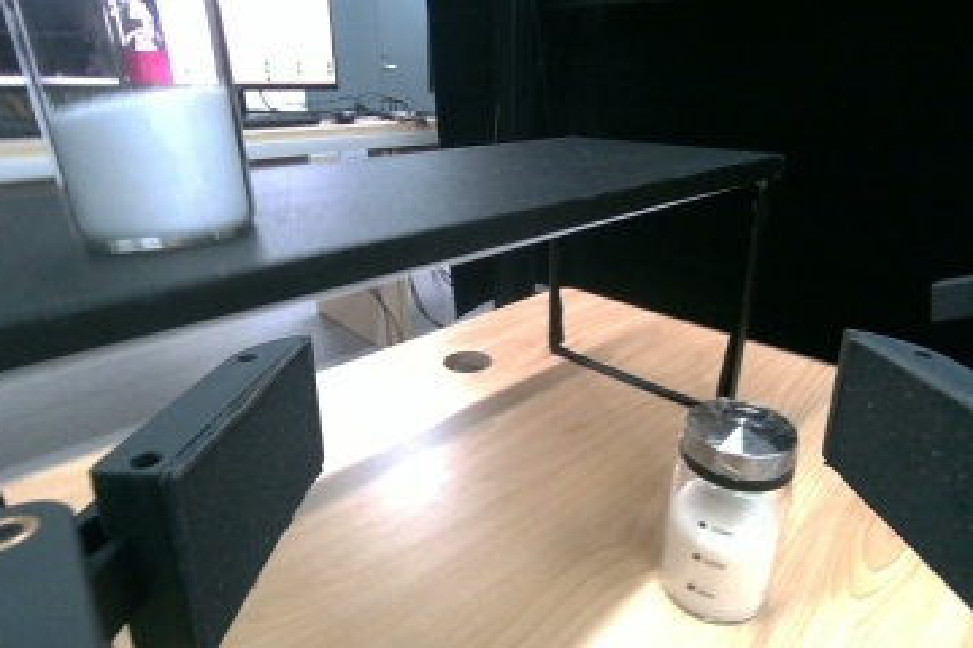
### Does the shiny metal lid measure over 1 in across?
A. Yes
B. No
A

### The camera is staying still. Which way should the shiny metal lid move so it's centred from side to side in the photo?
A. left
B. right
A

